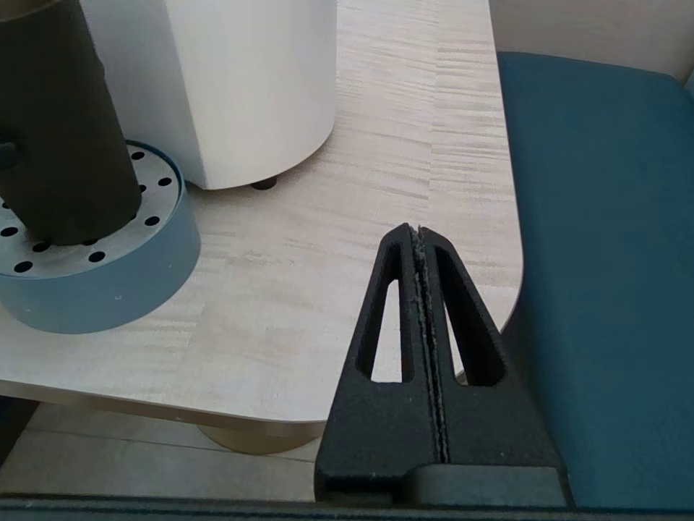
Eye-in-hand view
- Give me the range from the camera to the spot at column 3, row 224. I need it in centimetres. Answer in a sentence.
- The spot at column 3, row 224 sits about 26.4 centimetres away.
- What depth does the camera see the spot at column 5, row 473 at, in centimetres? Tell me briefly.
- Roughly 94.6 centimetres from the viewpoint.
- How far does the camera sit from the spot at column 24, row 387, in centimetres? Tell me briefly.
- Roughly 25.2 centimetres.
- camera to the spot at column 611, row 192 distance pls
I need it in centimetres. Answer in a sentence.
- I'd say 80.1 centimetres.
